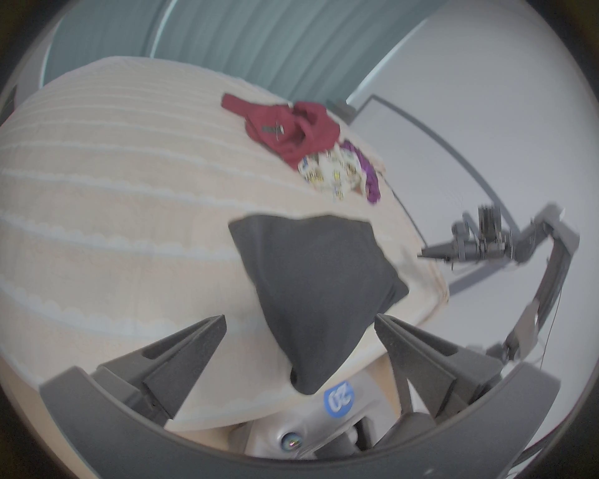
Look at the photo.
How far away does the spot at [195, 141] sit from the point where this was shot? Use cm. Tell me briefly.
Answer: Looks like 22.8 centimeters.
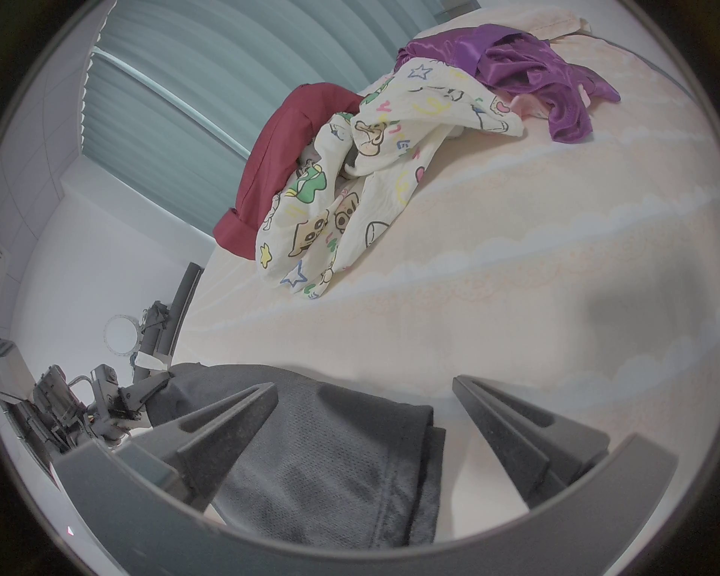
How far away does the spot at [507, 404] sit from the point where this was shot? Use cm. Tell me briefly.
Answer: Looks like 5.6 centimeters.
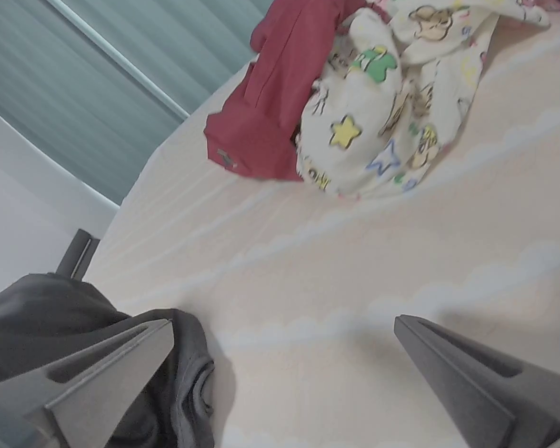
How far away does the spot at [421, 239] sit from the point where this was shot? Use cm. Tell me briefly.
Answer: Looks like 13.7 centimeters.
